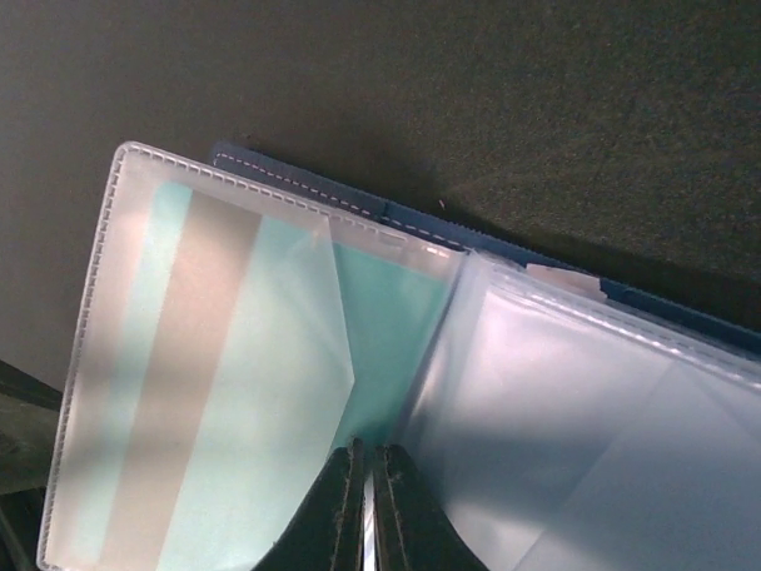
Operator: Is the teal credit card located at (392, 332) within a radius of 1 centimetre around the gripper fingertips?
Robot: no
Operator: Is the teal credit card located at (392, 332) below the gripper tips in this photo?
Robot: no
